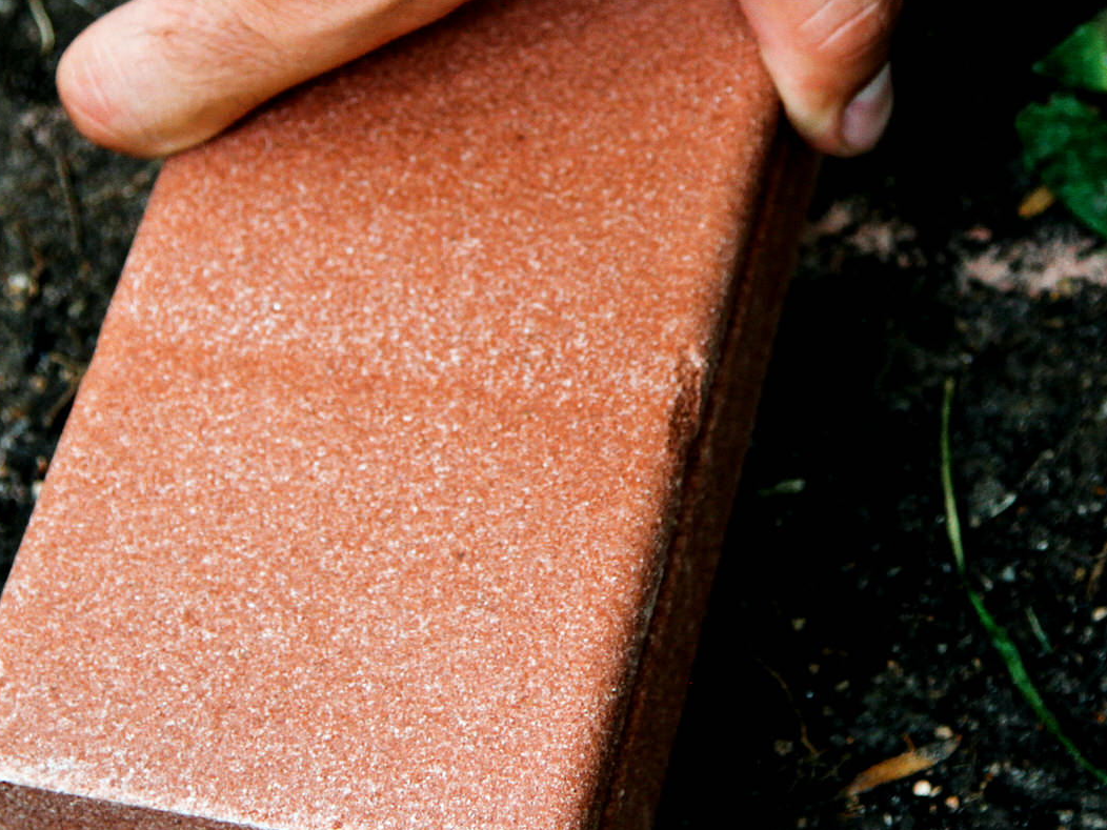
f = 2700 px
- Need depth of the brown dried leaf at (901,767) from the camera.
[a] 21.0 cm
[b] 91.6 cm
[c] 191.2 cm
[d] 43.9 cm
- d
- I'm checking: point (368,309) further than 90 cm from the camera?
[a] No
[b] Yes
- a
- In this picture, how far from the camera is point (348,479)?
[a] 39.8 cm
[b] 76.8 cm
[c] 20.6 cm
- a
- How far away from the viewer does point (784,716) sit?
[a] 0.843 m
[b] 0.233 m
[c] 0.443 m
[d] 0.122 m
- c
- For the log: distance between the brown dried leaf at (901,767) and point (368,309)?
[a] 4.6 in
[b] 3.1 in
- a
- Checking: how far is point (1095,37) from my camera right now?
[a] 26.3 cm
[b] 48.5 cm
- b
